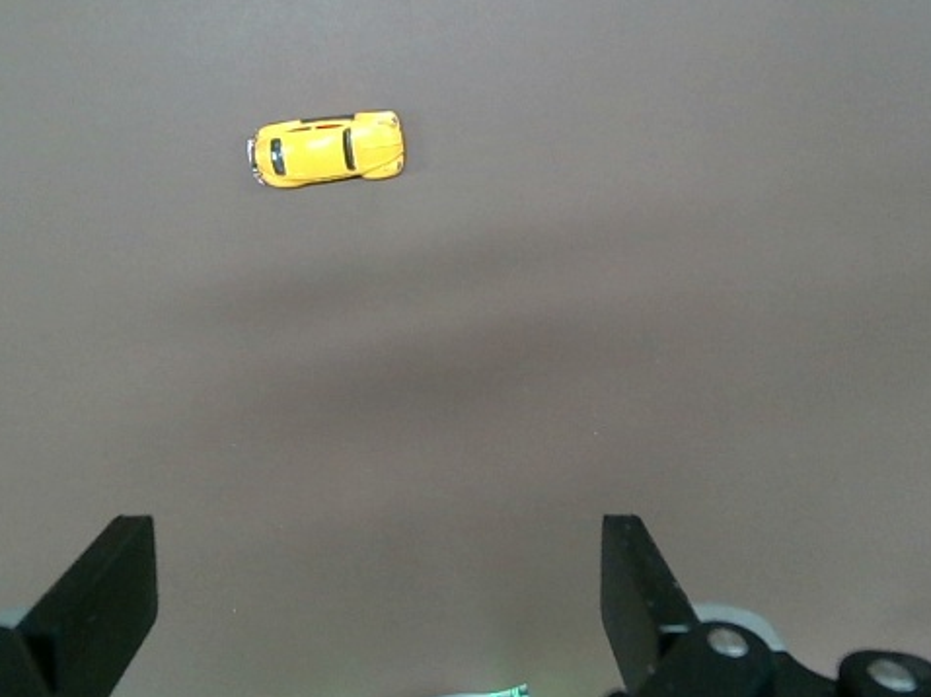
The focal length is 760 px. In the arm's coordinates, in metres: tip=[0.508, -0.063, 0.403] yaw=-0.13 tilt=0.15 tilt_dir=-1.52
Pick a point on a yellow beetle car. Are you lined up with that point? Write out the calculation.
Yellow beetle car: pixel (295, 154)
Spot straight below the gripper: (399, 195)
Error right in the picture ≈ -0.071 m
Error up in the picture ≈ 0.036 m
Picture right, in the arm's axes = (cos(yaw), sin(yaw)) = (cos(-0.13), sin(-0.13)) = (0.992, -0.130)
Picture up, in the arm's axes = (-sin(yaw), cos(yaw)) = (0.130, 0.992)
Move = error right × picture right + error up × picture up = -0.071 × (0.992, -0.130) + 0.036 × (0.130, 0.992) = (-0.066, 0.045) m
New position = tip + move = (0.508, -0.063) + (-0.066, 0.045) = (0.442, -0.018) m
Length of the move = √((-0.066)² + 0.045²) = 0.080 m
Lined up (within 0.02 m)? 0.080 ≥ 0.02, so no
